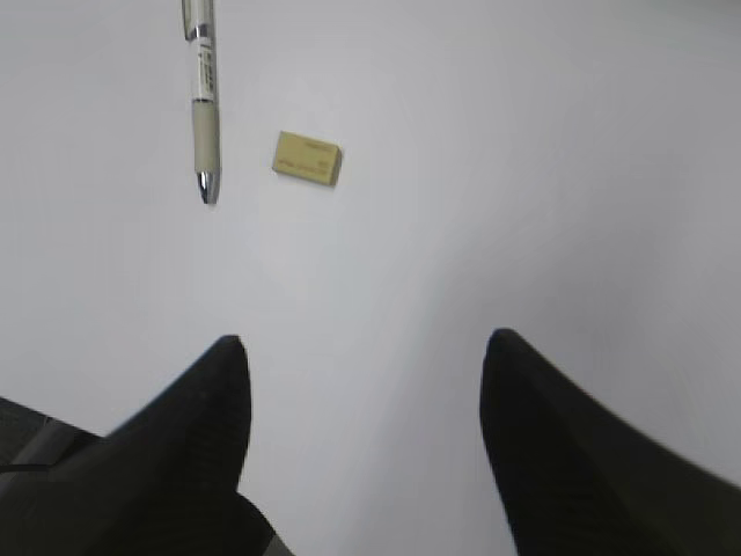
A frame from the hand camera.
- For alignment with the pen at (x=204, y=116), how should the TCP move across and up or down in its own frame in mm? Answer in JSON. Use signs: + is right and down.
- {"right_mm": -82, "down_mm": -16}
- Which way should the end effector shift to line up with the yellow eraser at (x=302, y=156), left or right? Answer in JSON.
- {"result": "left"}
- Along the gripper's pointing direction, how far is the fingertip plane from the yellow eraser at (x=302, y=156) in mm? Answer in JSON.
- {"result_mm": 193}
